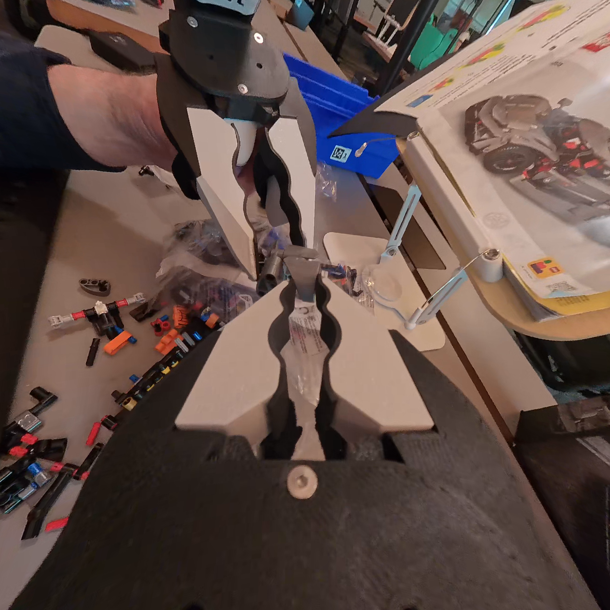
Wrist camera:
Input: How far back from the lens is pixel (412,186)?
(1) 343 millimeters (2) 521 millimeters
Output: (1) 343 millimeters
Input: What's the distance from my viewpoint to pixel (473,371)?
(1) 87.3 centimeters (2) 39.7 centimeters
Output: (2) 39.7 centimeters
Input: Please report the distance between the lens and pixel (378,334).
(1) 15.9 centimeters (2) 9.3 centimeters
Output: (2) 9.3 centimeters
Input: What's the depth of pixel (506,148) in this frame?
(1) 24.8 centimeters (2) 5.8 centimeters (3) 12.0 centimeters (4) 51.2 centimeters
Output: (1) 24.8 centimeters
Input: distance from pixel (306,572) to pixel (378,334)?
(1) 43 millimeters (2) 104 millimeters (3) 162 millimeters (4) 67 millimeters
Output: (4) 67 millimeters
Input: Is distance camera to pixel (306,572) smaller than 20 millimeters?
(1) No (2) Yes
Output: (1) No
